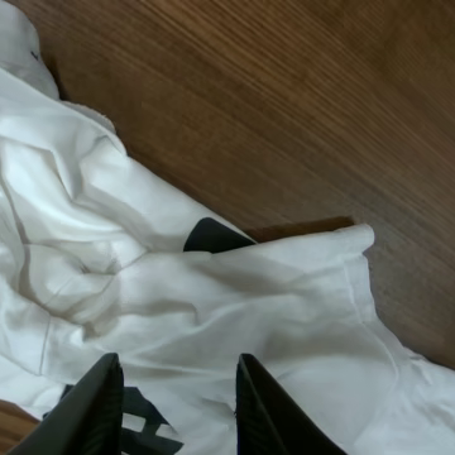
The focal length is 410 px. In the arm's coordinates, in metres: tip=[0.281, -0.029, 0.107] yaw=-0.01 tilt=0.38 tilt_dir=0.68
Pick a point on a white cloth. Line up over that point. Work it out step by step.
White cloth: pixel (9, 269)
Where the gripper would land: (112, 247)
Gap right in the picture ≈ -0.046 m
Gap up in the picture ≈ -0.004 m
Picture right, in the arm's axes = (cos(yaw), sin(yaw)) = (cos(-0.01), sin(-0.01)) = (1.000, -0.010)
Picture up, in the arm's axes = (-sin(yaw), cos(yaw)) = (0.010, 1.000)
Move = gap right × picture right + gap up × picture up = -0.046 × (1.000, -0.010) + (-0.004) × (0.010, 1.000) = (-0.046, -0.004) m
Goal = tip + move = (0.281, -0.029) + (-0.046, -0.004) = (0.235, -0.033) m
Length of the move = √((-0.046)² + (-0.004)²) = 0.046 m
Lined up already (within 0.02 m)? 0.046 ≥ 0.02, so no
